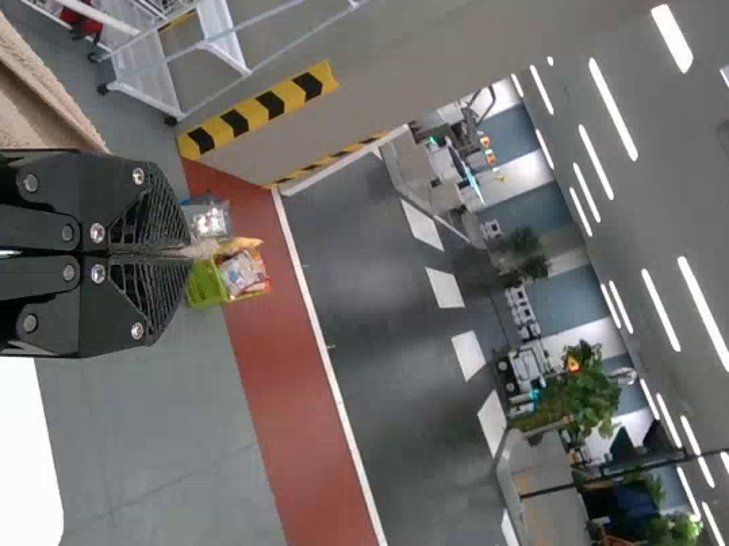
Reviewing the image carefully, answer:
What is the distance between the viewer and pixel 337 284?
368.2 cm

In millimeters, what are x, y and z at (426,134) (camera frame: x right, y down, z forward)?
(1079, -2414, 9139)

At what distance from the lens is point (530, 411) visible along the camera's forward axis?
8.359 metres

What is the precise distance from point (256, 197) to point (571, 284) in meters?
10.759

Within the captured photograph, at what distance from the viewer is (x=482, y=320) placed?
9462 mm

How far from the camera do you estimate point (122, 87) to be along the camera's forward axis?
2.055 m

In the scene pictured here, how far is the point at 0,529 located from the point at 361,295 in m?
3.620

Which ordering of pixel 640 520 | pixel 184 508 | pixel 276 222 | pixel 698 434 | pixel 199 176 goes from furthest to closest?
1. pixel 640 520
2. pixel 698 434
3. pixel 276 222
4. pixel 199 176
5. pixel 184 508

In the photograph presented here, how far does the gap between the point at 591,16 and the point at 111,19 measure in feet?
6.696

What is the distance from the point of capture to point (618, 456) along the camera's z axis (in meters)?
5.859

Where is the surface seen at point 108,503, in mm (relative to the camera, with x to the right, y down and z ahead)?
(-697, 631, 1475)

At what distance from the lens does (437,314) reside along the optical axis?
20.668 feet

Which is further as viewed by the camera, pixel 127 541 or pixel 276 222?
pixel 276 222

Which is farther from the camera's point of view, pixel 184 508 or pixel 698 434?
pixel 698 434

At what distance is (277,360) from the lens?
2.584 metres

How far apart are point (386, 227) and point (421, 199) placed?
2.478 metres

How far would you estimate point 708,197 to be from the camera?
4223mm

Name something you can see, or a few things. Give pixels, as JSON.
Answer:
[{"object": "towel", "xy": [4, 50]}]
